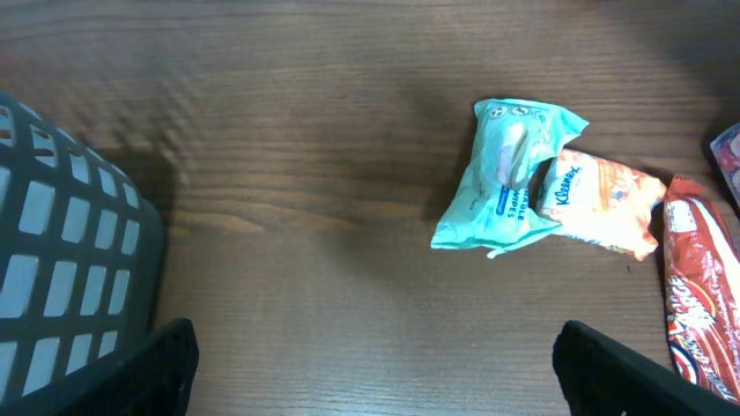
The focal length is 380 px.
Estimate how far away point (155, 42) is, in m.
0.34
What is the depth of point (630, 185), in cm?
23.3
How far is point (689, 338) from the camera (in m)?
0.23
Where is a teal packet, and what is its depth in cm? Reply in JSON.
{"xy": [489, 220], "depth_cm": 22.6}
